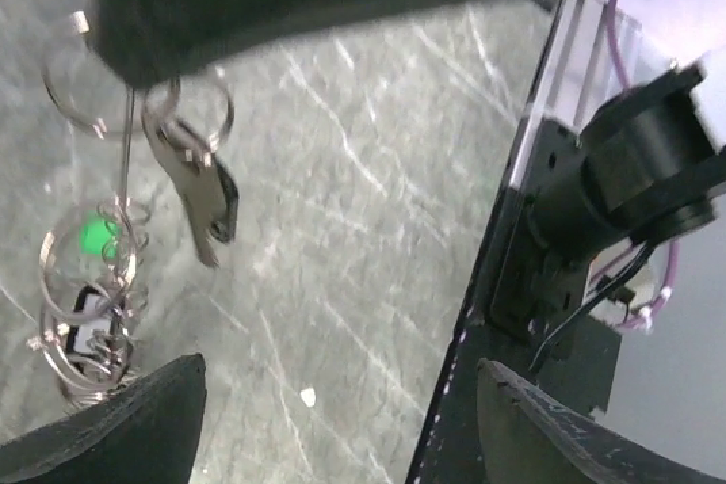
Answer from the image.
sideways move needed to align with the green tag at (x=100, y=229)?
left: 14 cm
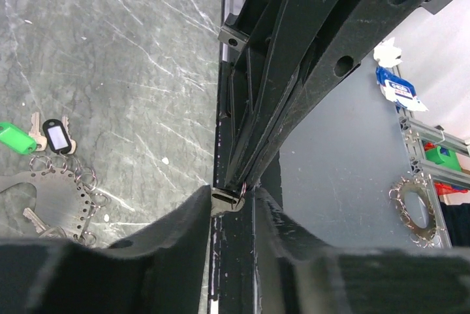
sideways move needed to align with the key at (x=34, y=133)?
left: 25 cm
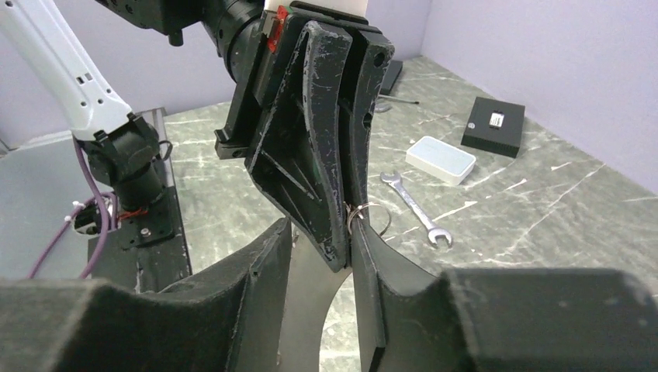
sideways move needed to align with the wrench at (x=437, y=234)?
right: 15 cm
